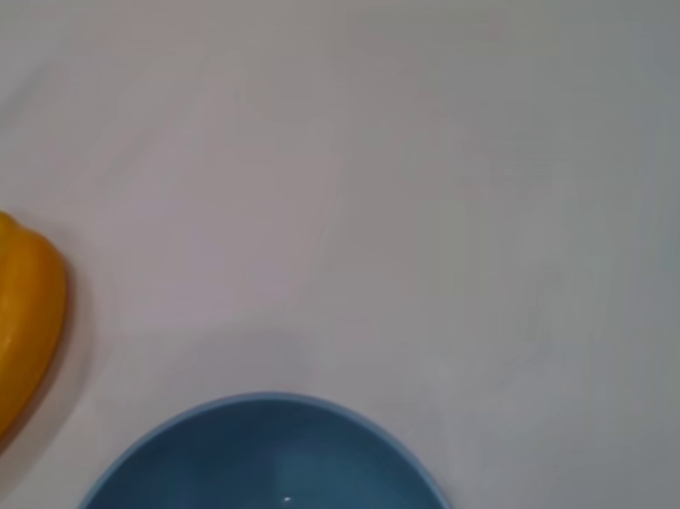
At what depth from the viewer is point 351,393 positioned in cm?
31.0

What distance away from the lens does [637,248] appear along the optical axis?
32.4cm

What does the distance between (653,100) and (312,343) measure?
0.218 metres

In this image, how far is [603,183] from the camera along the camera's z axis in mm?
339

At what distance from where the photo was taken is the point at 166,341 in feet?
1.093

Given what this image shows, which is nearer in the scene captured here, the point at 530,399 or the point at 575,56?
the point at 530,399

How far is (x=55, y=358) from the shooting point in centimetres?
33.9

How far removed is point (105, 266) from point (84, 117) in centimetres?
9.4

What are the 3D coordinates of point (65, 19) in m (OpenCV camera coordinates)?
(-0.171, -0.146, 0.428)

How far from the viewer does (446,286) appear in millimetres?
326

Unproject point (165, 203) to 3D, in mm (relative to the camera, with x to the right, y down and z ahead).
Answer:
(-93, -27, 363)

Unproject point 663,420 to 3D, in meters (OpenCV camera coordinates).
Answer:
(0.140, 0.072, 0.292)

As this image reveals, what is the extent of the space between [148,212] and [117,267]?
34 mm

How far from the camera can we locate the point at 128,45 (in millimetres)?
406

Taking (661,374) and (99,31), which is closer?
(661,374)

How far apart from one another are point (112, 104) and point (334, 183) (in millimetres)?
140

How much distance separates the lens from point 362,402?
1.009 ft

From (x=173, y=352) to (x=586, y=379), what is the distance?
0.193 m

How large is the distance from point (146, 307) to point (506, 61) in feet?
0.766

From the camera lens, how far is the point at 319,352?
1.051 feet
